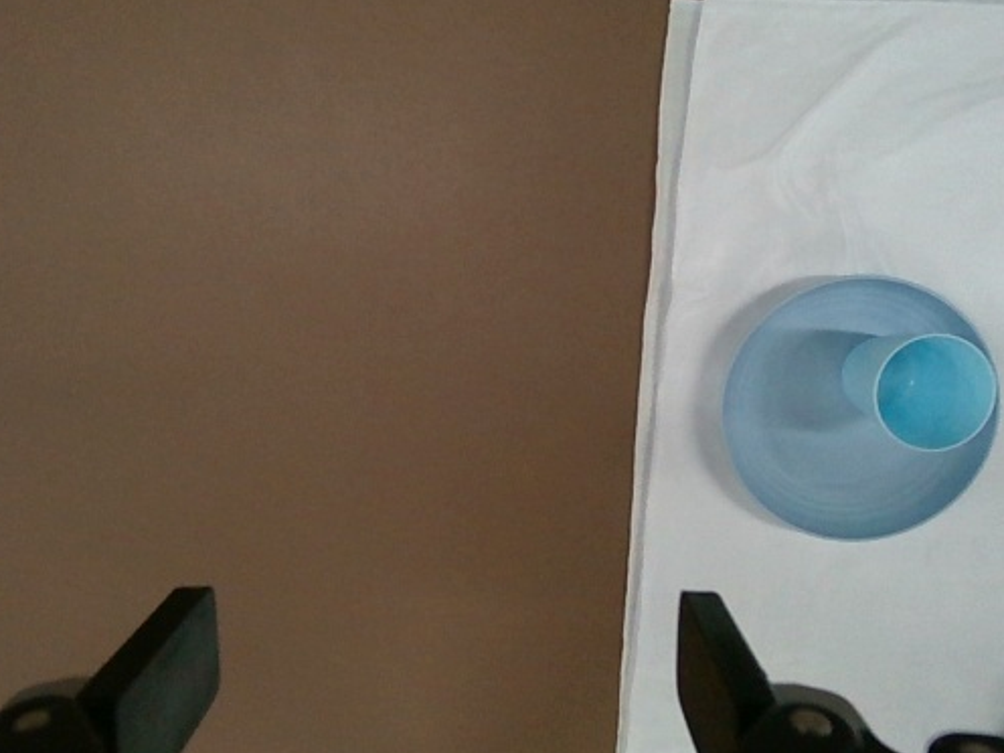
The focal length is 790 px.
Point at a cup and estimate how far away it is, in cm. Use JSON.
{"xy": [934, 393], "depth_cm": 54.1}
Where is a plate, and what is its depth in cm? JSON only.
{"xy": [790, 440], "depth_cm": 59.2}
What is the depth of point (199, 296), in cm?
62.2
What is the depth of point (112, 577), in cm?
66.1
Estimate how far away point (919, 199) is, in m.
0.56
